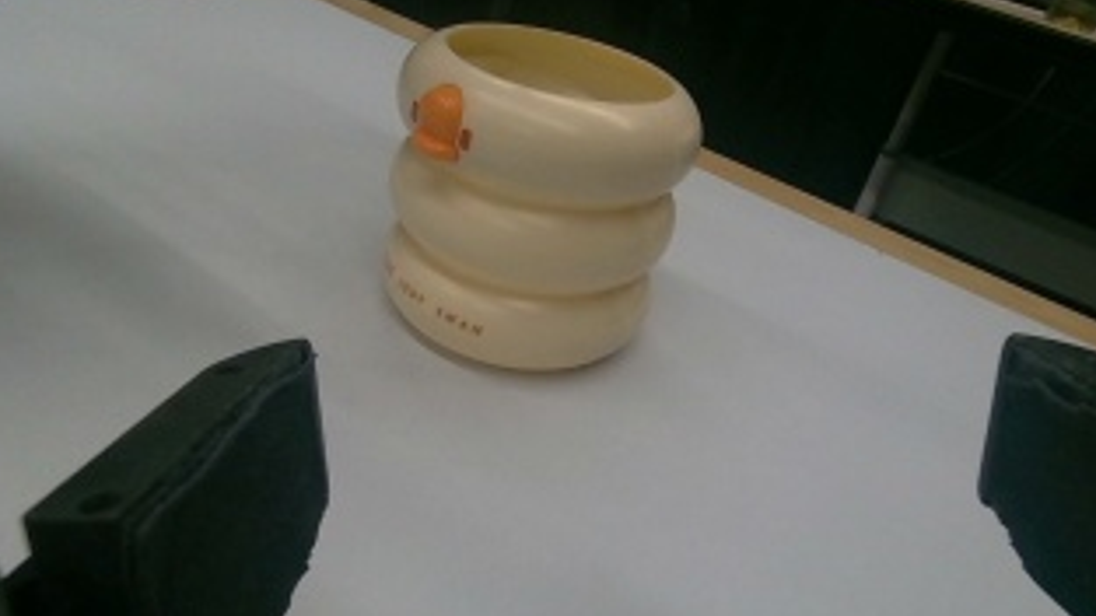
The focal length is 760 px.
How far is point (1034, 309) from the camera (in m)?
0.470
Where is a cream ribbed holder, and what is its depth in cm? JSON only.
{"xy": [544, 159], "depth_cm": 22.2}
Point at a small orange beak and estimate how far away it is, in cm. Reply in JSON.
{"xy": [442, 138], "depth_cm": 22.4}
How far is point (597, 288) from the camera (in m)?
0.256
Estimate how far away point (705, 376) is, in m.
0.299
